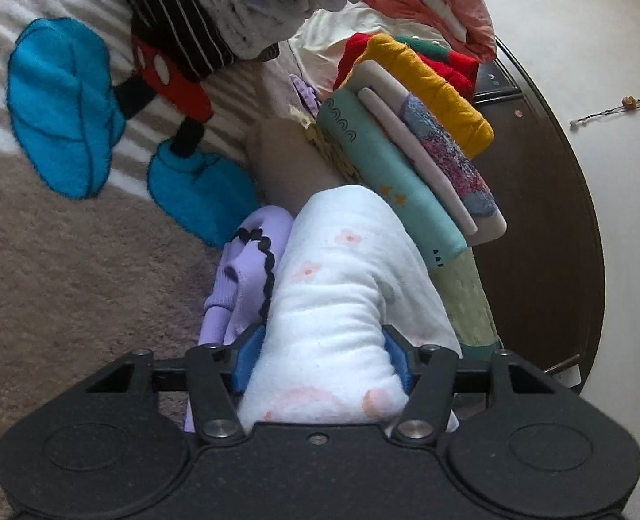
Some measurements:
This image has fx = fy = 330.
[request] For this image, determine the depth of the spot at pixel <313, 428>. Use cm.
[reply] 6.3
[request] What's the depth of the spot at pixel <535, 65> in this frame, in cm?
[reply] 76.2
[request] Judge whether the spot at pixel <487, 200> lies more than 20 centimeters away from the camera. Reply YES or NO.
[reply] YES
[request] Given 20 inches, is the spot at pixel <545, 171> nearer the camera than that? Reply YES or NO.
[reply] NO
